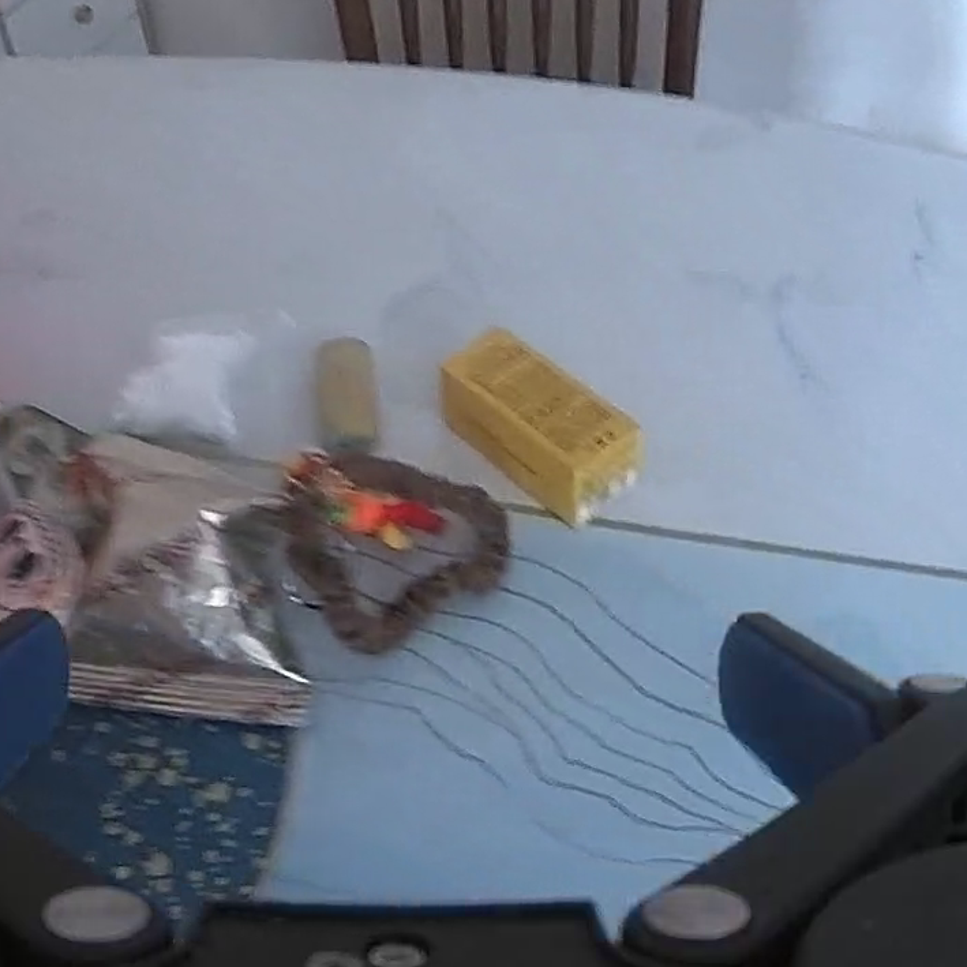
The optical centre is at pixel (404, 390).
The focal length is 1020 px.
From the gripper camera's point of view, where exactly is the foil packet? Please answer with x, y, z in centimeters using the axes x right, y down, z forward.

(-6.7, 7.4, 29.7)

